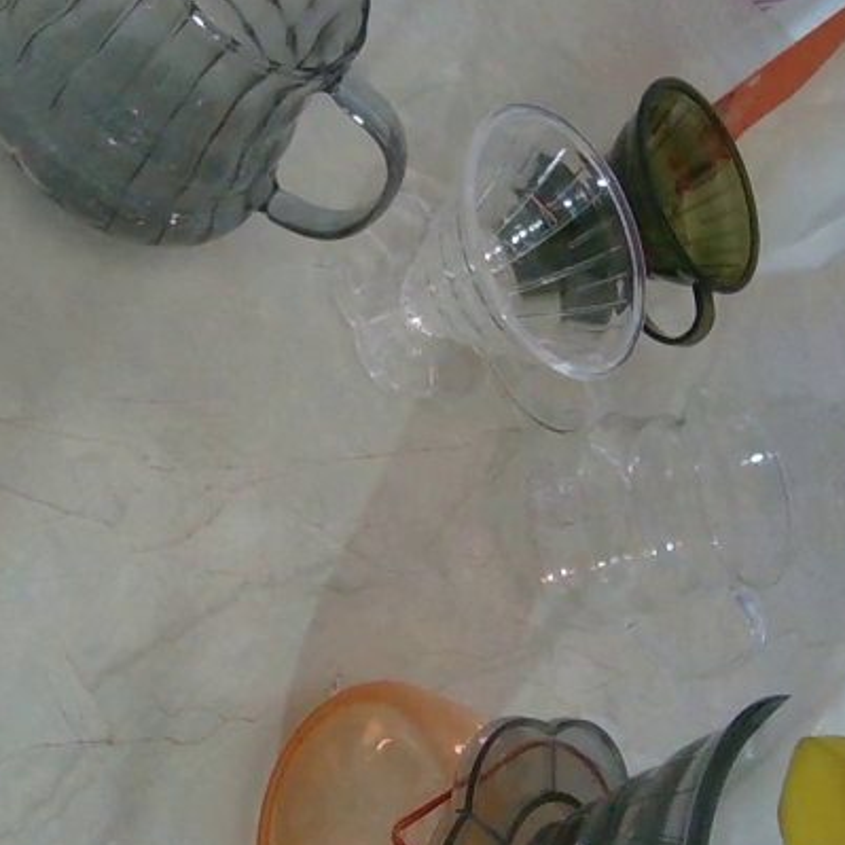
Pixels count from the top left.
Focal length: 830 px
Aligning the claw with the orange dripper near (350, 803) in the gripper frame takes 0 cm to the left and 17 cm down.
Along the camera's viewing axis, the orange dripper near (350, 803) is 30 cm out.
